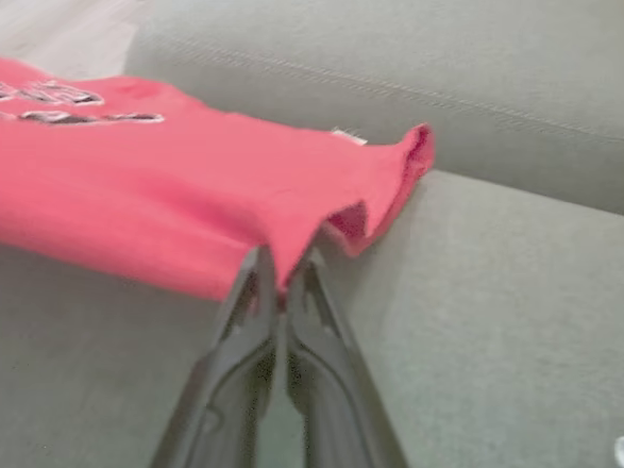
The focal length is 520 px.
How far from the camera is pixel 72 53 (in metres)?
1.095

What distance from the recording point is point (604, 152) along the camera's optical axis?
1.529 ft

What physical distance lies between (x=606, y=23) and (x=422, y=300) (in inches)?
19.24

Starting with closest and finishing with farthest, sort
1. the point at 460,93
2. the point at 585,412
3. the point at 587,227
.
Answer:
1. the point at 585,412
2. the point at 587,227
3. the point at 460,93

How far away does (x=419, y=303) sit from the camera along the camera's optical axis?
0.249 m

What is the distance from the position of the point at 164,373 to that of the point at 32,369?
5.1 centimetres

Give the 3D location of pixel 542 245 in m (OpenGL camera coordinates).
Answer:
(0.127, -0.006, -0.299)

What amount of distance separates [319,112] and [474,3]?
0.211 meters

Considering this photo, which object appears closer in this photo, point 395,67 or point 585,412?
point 585,412

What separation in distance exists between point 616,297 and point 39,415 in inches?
10.59

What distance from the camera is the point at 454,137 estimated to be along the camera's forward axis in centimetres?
47.3

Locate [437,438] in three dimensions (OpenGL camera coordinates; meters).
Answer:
(0.047, -0.077, -0.202)

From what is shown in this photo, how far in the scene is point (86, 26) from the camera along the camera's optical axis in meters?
1.183

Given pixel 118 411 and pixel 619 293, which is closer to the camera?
pixel 118 411

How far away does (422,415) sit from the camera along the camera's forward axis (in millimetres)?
207

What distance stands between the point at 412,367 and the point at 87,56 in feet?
3.616

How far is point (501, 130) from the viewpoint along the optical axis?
0.467 m

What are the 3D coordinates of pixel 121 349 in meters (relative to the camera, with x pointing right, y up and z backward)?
(-0.077, -0.047, -0.208)

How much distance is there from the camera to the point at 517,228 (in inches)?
12.07

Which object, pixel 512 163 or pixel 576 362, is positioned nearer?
pixel 576 362

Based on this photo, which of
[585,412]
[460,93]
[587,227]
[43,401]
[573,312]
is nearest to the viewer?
[43,401]

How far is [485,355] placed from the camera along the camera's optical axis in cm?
23.2

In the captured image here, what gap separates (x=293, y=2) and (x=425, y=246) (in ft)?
1.156
